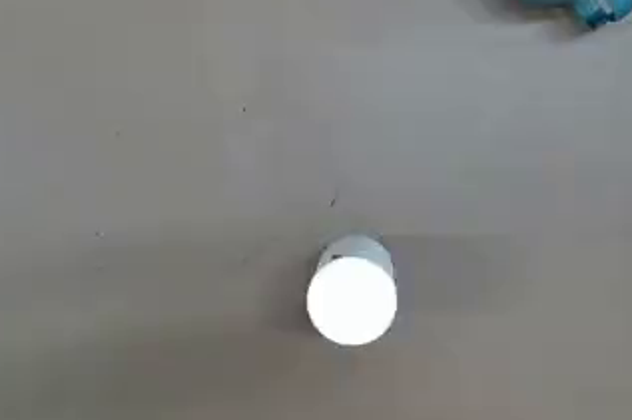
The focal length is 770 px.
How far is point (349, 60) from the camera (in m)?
0.592
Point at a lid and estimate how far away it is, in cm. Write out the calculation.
Position in the image: (351, 295)
Edge pixels: (351, 257), (351, 345)
Size in pixels = 345 - 257 = 88 px
Actual size ≈ 5.6 cm
Depth = focal length × actual size / size in pixels = 770 × 5.6 / 88 = 49.0 cm
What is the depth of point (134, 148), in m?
0.602
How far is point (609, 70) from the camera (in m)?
0.586
